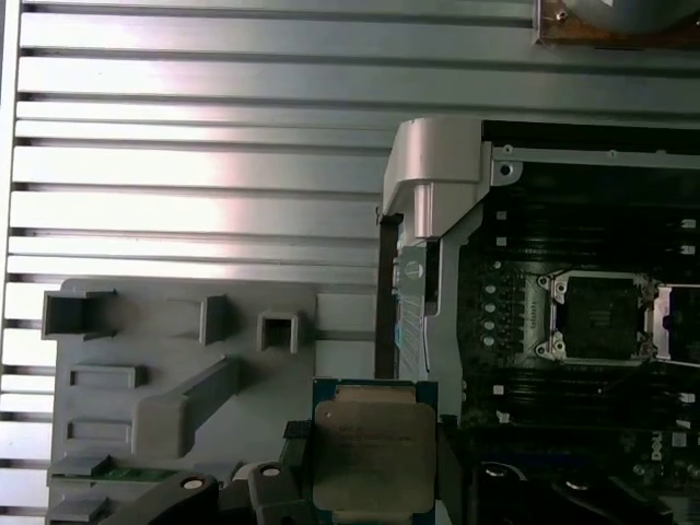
how far point x=353, y=447 from point x=71, y=489
[A] 13.2 inches
[B] 8.5 inches
[C] 5.5 inches
Answer:
A
Could you estimate how far point x=513, y=162 is from the camera?
[A] 1.4 inches
[B] 2.5 inches
[C] 4.5 inches
[D] 8.1 inches
Answer:
D
Is point x=353, y=447 farther from the camera than point x=598, y=293, or is it the other way around?
[A] point x=353, y=447
[B] point x=598, y=293
Answer:
B
Camera-to-point x=68, y=79 range?
[A] 7.7 inches
[B] 57.2 inches
[C] 29.3 inches
[D] 15.0 inches
Answer:
D
Could you estimate how far point x=71, y=489 is from the camera?
[A] 14.1 inches
[B] 7.1 inches
Answer:
A
Camera distance of point x=74, y=321?
[A] 21.4 inches
[B] 14.0 inches
[C] 32.9 inches
[D] 9.1 inches
Answer:
B
